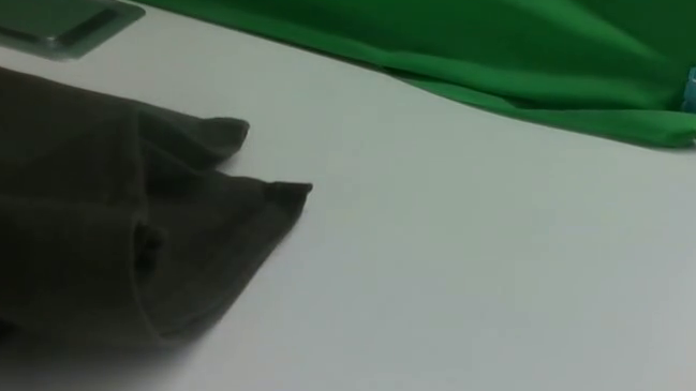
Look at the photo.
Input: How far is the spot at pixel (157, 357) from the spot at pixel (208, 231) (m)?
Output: roughly 0.088 m
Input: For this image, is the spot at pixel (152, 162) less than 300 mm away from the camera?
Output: no
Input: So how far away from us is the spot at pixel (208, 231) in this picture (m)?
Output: The spot at pixel (208, 231) sits about 0.454 m away.
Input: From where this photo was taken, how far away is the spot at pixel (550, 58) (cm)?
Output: Close to 66.2 cm.
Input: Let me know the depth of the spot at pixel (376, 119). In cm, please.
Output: About 61.4 cm from the camera.
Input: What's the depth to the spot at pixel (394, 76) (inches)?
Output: I'd say 26.9 in.
